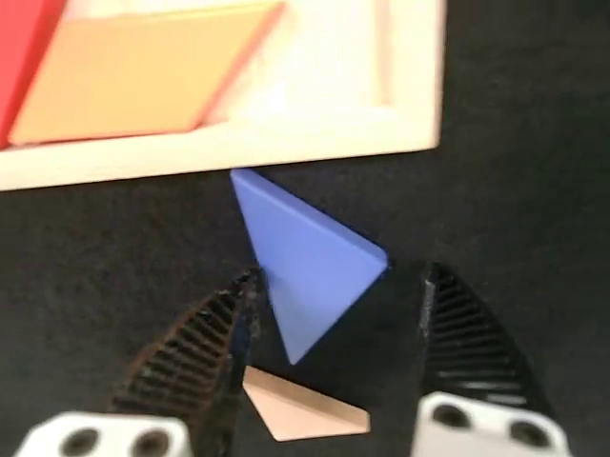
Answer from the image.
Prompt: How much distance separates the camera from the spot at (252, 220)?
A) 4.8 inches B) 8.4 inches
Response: A) 4.8 inches

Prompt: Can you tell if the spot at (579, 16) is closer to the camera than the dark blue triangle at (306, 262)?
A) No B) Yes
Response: B) Yes

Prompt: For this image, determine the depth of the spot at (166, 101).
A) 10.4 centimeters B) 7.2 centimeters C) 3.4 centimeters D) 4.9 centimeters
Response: A) 10.4 centimeters

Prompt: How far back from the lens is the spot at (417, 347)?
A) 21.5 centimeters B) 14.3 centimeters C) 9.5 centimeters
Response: B) 14.3 centimeters

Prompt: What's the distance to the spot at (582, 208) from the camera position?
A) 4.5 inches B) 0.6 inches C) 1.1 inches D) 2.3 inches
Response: A) 4.5 inches

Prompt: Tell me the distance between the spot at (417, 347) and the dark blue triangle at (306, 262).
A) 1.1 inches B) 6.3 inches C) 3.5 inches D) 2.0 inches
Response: D) 2.0 inches

